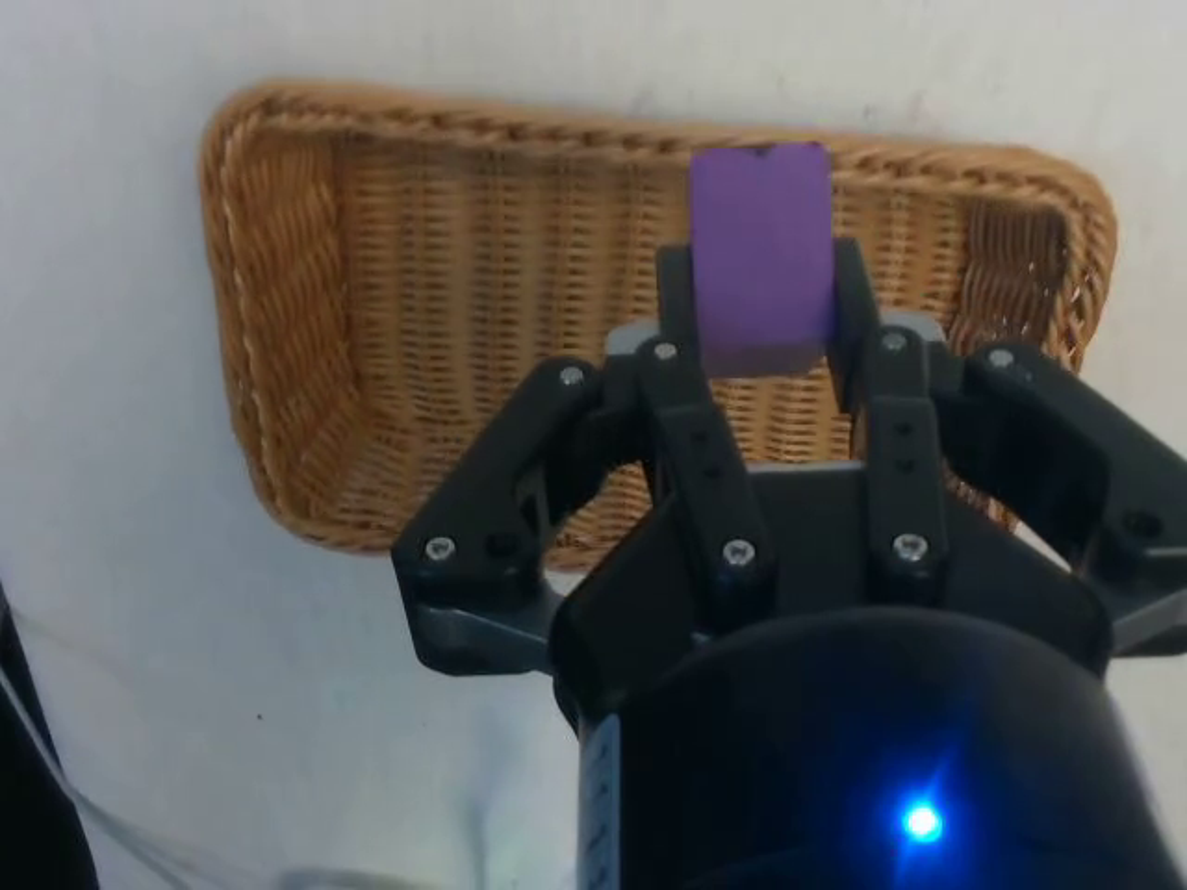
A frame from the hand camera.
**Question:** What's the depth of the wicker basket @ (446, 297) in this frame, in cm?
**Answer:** 44.1 centimeters

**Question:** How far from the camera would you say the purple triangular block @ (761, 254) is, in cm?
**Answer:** 20.2 centimeters

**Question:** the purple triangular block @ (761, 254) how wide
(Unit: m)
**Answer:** 0.025 meters

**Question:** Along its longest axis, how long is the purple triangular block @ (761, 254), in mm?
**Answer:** 41 millimeters

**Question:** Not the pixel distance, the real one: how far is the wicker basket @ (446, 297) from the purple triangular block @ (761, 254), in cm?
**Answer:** 25.6 centimeters

